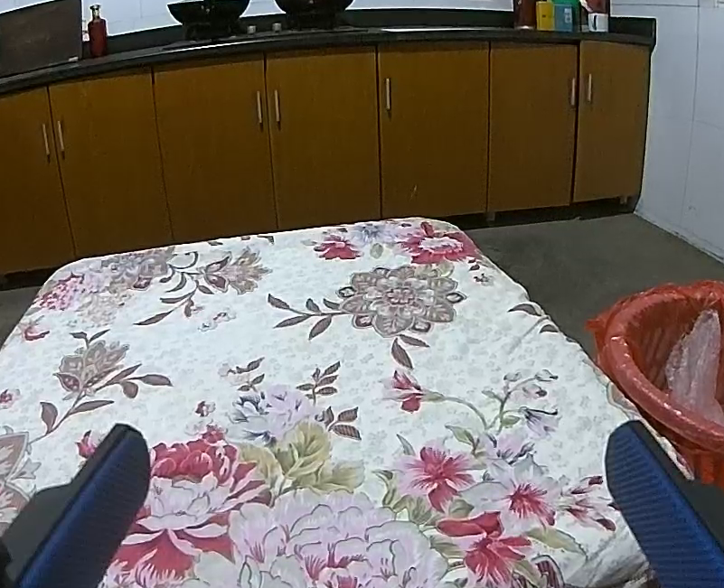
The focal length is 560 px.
> When you look at this photo, can you tell me which of the two, the floral cloth at column 294, row 411 or pixel column 673, row 520, is positioned farther away from the camera that took it? Format: JSON
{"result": "floral cloth at column 294, row 411"}
> If you measured from the camera, would pixel column 342, row 34 or pixel column 501, row 20 be closer? Format: JSON
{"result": "pixel column 342, row 34"}
> Estimate depth: pixel column 84, row 153. Answer in meters. Format: JSON
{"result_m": 1.7}
> Which is nearer in depth, pixel column 137, row 317 or pixel column 23, row 303? Format: JSON
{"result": "pixel column 137, row 317"}
